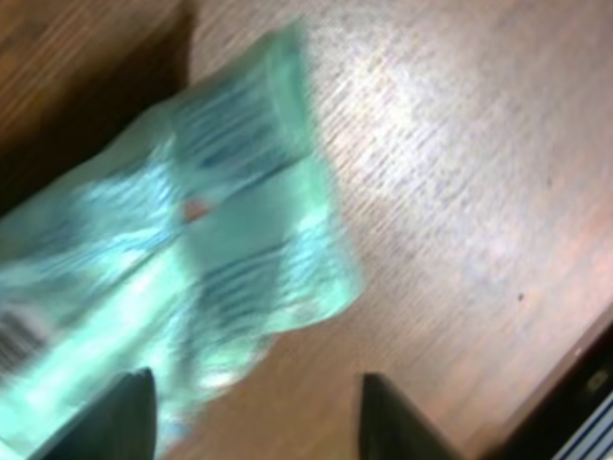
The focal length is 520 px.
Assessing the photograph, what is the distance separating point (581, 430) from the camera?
30.6 centimetres

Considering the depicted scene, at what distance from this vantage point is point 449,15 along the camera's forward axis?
17.4 centimetres

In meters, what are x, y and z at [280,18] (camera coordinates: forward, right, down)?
(0.143, -0.007, -0.059)

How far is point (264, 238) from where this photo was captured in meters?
0.12

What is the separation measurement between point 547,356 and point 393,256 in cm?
14.1

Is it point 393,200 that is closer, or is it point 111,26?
point 111,26

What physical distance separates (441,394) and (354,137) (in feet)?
0.47

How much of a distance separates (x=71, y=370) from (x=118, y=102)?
0.219ft

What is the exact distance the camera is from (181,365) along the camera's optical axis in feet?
0.43

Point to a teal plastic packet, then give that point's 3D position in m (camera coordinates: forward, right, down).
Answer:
(119, 279), at (0.117, -0.043, 0.011)

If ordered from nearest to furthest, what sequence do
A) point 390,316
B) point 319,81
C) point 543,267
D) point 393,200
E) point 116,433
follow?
point 116,433 → point 319,81 → point 393,200 → point 390,316 → point 543,267

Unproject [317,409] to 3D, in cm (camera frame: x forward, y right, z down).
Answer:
(21.5, 0.4, 7.2)

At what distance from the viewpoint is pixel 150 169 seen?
0.374ft

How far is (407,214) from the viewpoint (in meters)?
0.20

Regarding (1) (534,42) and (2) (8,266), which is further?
(1) (534,42)

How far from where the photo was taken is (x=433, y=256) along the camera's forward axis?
0.705 feet

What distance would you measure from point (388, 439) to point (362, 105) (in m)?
0.12

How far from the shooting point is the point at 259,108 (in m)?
0.12
